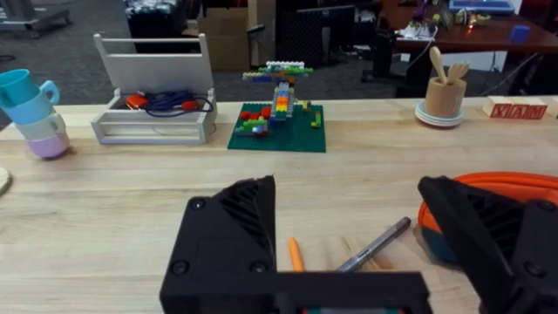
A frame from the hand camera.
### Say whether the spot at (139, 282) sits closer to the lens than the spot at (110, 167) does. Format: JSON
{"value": true}

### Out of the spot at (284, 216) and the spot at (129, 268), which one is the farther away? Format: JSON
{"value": "spot at (284, 216)"}

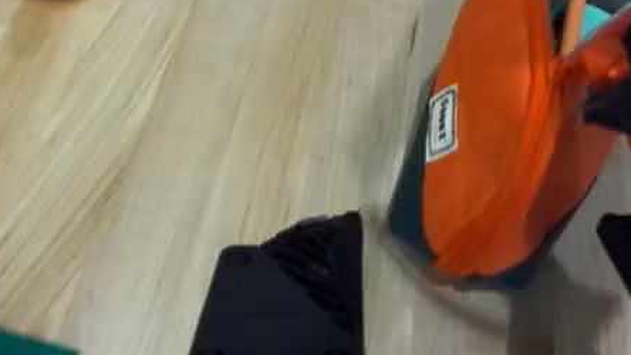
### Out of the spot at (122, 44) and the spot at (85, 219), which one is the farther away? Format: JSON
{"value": "spot at (122, 44)"}

